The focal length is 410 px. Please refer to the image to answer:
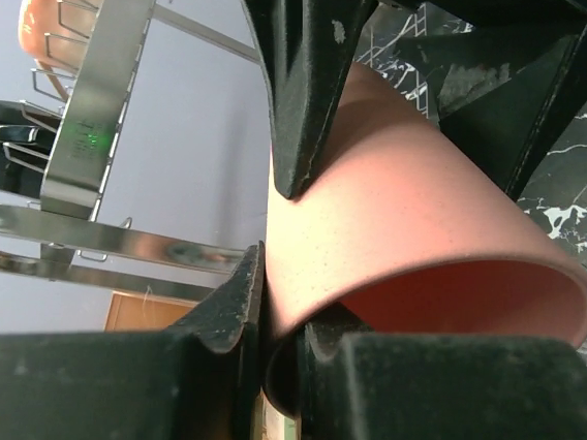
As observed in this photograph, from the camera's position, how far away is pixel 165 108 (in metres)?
0.699

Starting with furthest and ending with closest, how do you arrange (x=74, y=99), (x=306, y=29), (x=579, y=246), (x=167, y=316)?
(x=167, y=316) → (x=579, y=246) → (x=74, y=99) → (x=306, y=29)

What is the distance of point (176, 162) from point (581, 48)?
63.4 cm

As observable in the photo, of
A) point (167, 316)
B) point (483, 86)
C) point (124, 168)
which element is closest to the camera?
point (483, 86)

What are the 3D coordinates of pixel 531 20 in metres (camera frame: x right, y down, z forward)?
(0.086, -0.072, 0.145)

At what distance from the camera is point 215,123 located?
2.426 feet

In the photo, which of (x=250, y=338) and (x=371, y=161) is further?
(x=371, y=161)

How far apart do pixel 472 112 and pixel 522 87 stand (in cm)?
2.1

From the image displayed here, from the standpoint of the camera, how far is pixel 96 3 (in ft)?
1.080

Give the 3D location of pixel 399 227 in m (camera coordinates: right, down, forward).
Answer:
(0.023, 0.002, 0.089)

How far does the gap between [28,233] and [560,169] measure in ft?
1.353

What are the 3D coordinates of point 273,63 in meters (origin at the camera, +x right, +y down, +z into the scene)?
(-0.006, -0.050, 0.129)

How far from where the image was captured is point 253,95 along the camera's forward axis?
2.586 ft

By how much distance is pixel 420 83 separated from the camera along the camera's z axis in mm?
530

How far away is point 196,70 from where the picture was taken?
0.739m

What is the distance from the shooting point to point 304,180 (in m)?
0.113

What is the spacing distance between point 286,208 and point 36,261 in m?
0.407

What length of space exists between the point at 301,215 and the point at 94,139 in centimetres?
19.4

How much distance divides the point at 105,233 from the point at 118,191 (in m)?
0.398

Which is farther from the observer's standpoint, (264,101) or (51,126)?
(264,101)

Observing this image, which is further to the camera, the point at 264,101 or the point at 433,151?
the point at 264,101

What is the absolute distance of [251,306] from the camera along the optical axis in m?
0.093

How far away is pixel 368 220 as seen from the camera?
9.3 cm
